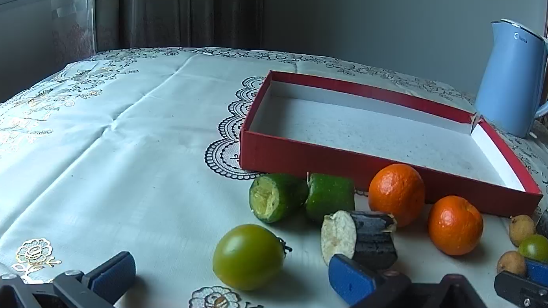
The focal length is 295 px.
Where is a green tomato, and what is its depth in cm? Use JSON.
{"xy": [248, 256], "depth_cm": 13.5}
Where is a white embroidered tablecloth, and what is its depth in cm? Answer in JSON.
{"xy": [84, 156], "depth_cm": 24.8}
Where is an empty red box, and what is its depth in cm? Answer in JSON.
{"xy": [320, 159], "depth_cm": 20.7}
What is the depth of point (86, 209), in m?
0.191
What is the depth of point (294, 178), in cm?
18.4
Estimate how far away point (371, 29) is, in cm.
98.8
